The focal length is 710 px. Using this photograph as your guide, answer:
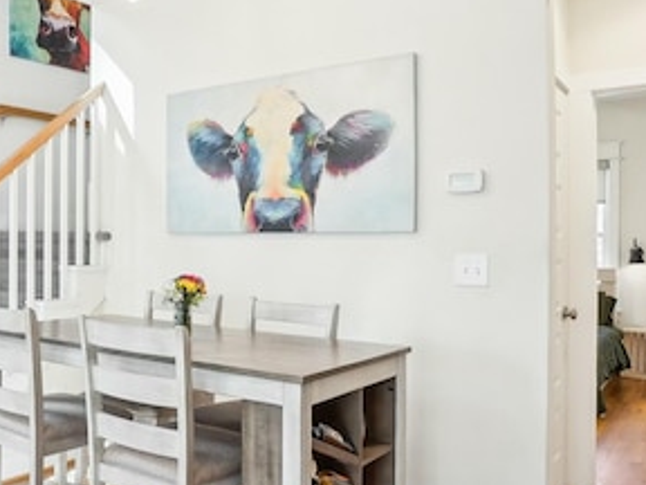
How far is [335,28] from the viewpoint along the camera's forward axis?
10.5ft

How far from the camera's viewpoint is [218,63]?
3.51 metres

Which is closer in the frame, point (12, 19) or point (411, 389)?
point (411, 389)

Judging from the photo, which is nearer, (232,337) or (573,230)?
(232,337)

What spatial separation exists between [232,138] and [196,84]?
385 millimetres

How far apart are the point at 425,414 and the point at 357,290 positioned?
1.88 ft

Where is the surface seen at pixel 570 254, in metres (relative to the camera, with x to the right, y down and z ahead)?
(1.17, 0.06, 3.77)

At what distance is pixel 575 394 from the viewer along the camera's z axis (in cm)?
378

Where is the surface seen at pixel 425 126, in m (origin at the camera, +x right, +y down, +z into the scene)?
(0.39, -0.47, 3.02)

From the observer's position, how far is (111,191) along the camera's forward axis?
3.88 metres

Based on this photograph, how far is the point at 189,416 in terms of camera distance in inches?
76.6

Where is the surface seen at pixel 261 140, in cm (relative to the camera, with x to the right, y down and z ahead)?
(-30, -48, 336)

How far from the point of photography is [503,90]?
2.88 metres

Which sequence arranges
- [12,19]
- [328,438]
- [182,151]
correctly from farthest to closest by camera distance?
1. [12,19]
2. [182,151]
3. [328,438]

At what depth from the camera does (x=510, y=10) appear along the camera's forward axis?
2861mm

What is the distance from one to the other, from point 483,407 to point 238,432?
3.30ft

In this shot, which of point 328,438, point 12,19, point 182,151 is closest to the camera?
point 328,438

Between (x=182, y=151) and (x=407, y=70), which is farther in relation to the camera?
(x=182, y=151)

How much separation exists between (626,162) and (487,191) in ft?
15.7

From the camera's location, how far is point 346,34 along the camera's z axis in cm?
318

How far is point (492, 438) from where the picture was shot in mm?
2912

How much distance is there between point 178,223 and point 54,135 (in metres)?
0.81

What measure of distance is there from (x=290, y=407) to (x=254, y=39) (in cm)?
207
